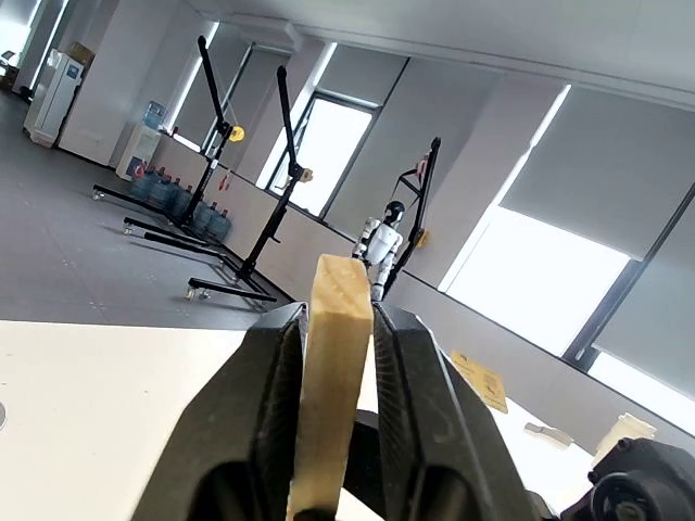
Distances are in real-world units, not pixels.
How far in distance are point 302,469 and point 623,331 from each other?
2.76 m

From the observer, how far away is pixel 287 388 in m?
0.07

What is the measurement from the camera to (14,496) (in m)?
0.21

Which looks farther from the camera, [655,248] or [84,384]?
[655,248]

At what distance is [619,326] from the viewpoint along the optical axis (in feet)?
7.10

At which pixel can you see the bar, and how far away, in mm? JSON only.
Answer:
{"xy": [335, 375], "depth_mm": 75}

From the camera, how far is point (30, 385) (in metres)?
0.29

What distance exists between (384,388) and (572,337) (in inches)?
108.51

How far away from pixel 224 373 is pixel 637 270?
283.9 cm

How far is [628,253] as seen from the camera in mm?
2183

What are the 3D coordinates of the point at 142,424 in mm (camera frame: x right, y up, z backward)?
(-198, -136, -320)

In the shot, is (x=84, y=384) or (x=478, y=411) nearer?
(x=478, y=411)

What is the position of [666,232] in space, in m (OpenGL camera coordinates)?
(2.031, 0.332, -2.090)

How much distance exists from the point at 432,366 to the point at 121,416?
1.176ft

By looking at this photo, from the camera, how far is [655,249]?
211.1 cm

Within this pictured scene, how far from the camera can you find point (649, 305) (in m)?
2.10

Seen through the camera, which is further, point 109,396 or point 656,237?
point 656,237

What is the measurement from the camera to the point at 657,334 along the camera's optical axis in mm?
2059
